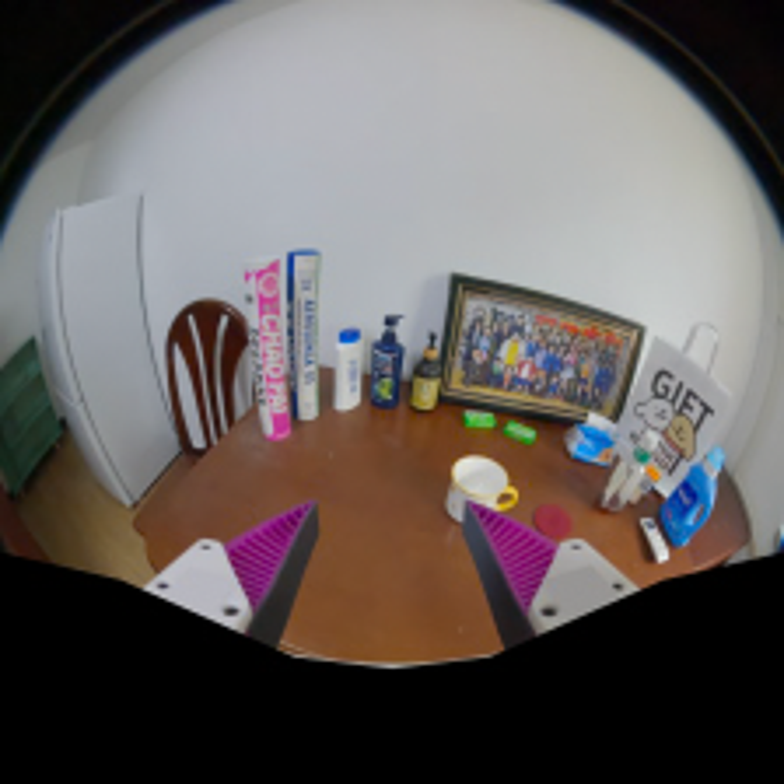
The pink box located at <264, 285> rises 359 mm from the work surface.
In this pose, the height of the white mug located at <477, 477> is 92 mm.
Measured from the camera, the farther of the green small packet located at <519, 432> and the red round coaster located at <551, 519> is the green small packet.
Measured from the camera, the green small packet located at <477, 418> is 748 mm away.
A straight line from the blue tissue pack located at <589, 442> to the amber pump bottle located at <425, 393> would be 442 mm long.
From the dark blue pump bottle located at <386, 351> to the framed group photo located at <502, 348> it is 307 mm.
